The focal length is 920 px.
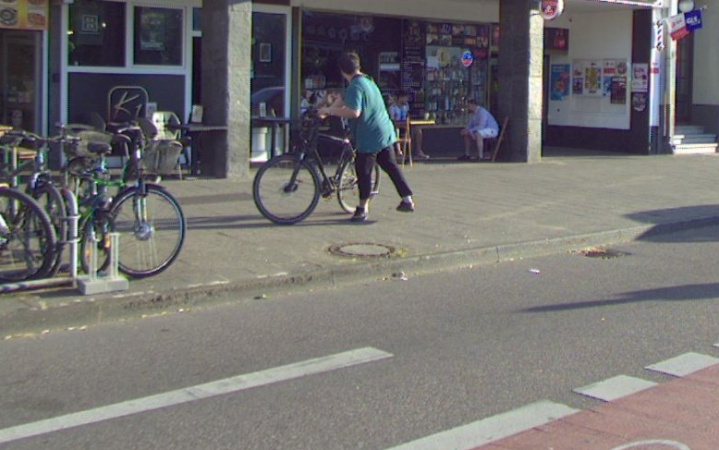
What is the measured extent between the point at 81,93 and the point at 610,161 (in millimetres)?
9498

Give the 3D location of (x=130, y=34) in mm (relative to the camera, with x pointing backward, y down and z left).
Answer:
(-14688, -2950, 3678)

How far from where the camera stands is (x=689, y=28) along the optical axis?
69.8 feet

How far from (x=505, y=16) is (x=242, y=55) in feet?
20.4

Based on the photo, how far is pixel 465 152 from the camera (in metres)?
17.5

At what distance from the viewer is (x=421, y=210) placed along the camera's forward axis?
35.1 ft

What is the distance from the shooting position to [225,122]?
1326cm

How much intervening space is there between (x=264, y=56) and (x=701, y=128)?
1103 centimetres

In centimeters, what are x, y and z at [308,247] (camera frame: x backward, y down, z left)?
(-838, 18, 45)

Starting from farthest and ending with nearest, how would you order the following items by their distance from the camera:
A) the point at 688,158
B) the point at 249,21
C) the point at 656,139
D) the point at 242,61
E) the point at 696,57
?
the point at 696,57
the point at 656,139
the point at 688,158
the point at 249,21
the point at 242,61

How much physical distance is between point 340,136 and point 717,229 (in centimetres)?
458

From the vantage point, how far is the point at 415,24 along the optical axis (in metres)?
18.2

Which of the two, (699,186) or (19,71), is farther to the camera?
(19,71)

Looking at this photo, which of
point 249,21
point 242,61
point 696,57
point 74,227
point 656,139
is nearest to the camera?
point 74,227

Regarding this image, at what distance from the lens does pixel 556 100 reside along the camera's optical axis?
2164 centimetres

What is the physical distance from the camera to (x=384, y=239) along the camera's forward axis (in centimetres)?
883

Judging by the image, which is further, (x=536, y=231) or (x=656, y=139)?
(x=656, y=139)

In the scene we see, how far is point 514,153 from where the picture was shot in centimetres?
1747

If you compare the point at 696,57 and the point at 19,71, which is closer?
the point at 19,71

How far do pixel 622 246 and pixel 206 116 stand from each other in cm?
673

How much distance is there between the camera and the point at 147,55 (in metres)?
15.0

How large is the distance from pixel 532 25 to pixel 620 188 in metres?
4.72

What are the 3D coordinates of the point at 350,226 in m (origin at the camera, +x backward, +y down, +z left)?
(-9.56, 0.00, 0.09)
